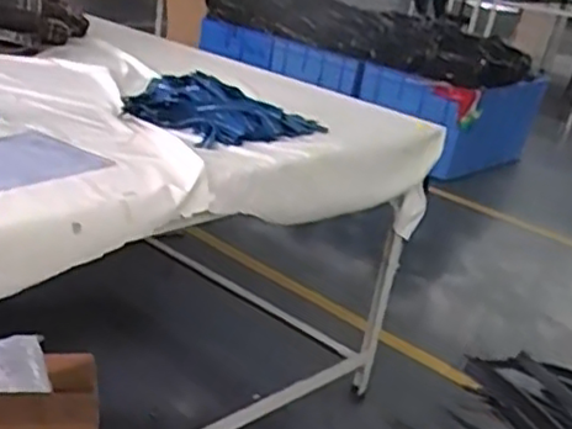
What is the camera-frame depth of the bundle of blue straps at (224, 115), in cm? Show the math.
Edge pixels: (122, 108), (327, 131)
True size across the line of sight ≈ 42.7 cm
Size in the image = sqrt((327 - 122)^2 + (131 - 108)^2) = 206 px
Focal length ≈ 750 px
Distance from the camera = focal length * true size / size in the image = 750 * 42.7 / 206 = 155.5 cm
